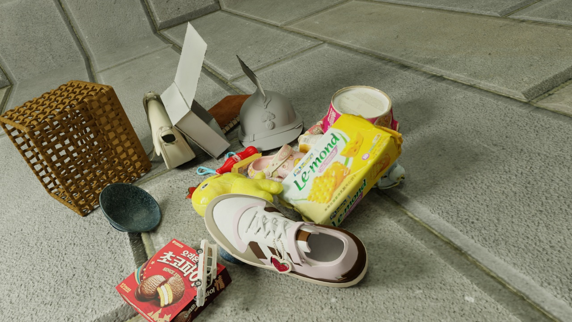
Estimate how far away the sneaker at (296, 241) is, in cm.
64.8
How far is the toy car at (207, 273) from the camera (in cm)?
66.6
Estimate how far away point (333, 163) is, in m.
0.748
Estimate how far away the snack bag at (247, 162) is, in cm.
97.7
